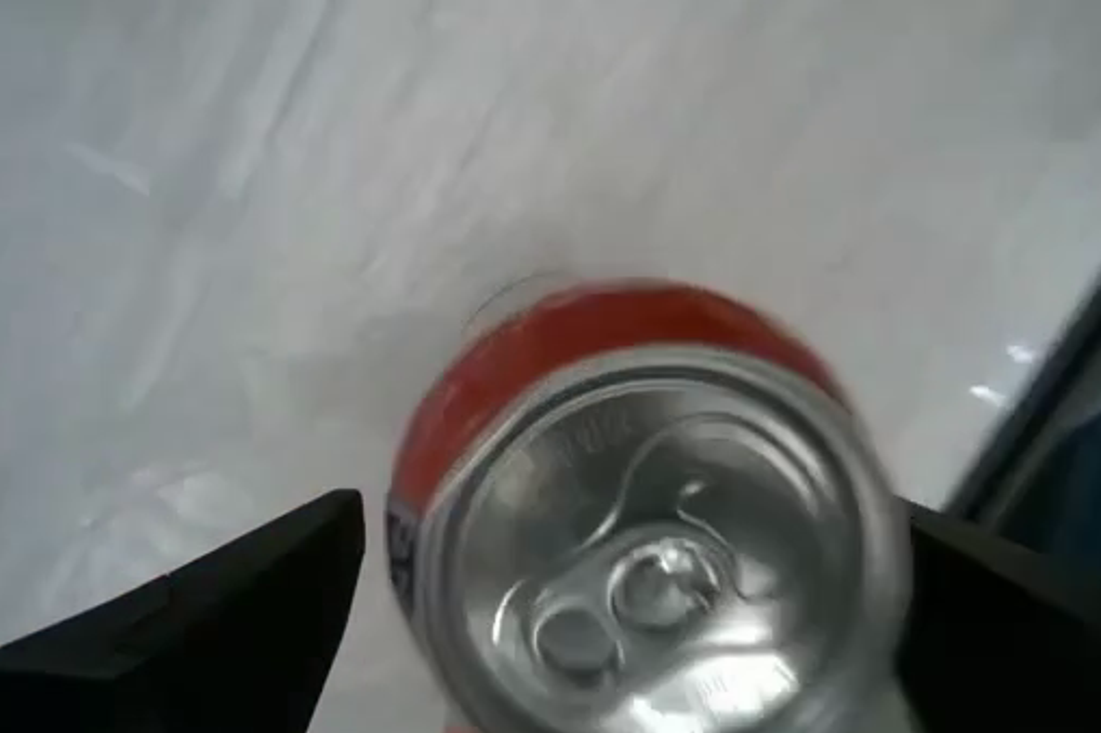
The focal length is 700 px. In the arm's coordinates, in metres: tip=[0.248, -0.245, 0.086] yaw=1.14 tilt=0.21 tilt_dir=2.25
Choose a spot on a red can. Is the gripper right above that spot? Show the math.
Red can: at (650, 574)
Going straight down, the gripper lands at: (601, 517)
Error right in the image ≈ -0.003 m
Error up in the image ≈ 0.009 m (measured in the arm's xy plane; from this camera angle, the point appears below the landing spot)
Image right, in the arm's axes = (cos(yaw), sin(yaw)) = (cos(1.14), sin(1.14)) = (0.418, 0.909)
Image up, in the arm's axes = (-sin(yaw), cos(yaw)) = (-0.909, 0.418)
Move = error right · image right + error up · image up = -0.003 · (0.418, 0.909) + 0.009 · (-0.909, 0.418) = (-0.009, 0.001) m
Target = tip + move = (0.248, -0.245) + (-0.009, 0.001) = (0.239, -0.244) m
Distance to move = √((-0.009)² + 0.001²) = 0.009 m
Lined up (within 0.02 m)? 0.009 < 0.02, so yes
